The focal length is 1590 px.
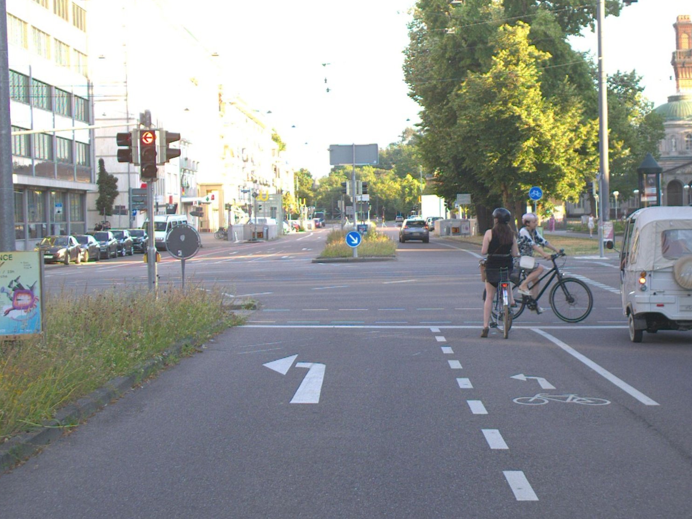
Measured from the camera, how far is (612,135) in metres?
79.9

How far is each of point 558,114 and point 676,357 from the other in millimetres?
58614

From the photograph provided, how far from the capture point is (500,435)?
11486mm

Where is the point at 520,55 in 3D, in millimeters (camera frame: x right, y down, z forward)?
(8628, -9979, 78286)

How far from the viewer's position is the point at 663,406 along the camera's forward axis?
13398 millimetres

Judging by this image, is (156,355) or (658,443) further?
(156,355)

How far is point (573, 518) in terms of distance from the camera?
8.27 meters

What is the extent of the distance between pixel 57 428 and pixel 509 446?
3098 mm

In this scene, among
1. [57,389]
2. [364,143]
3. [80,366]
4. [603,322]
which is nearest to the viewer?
[57,389]

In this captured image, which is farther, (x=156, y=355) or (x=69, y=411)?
(x=156, y=355)

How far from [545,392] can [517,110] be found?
6504cm

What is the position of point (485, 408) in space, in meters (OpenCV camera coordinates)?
(1.15, 1.22, 13.12)

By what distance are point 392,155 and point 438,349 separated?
46.3 metres

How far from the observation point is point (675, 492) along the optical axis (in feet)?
29.7

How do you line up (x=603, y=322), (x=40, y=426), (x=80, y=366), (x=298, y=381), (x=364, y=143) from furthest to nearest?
(x=364, y=143), (x=603, y=322), (x=298, y=381), (x=80, y=366), (x=40, y=426)

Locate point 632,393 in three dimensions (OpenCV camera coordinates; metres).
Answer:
(2.60, 1.21, 14.40)

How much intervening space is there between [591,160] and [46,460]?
2769 inches

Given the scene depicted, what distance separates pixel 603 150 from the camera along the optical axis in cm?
7978

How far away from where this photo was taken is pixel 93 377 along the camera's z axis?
1307cm

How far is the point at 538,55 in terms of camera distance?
7817 cm

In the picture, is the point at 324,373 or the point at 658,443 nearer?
the point at 658,443

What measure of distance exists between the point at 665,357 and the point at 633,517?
10060 millimetres

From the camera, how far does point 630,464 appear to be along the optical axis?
33.3 ft
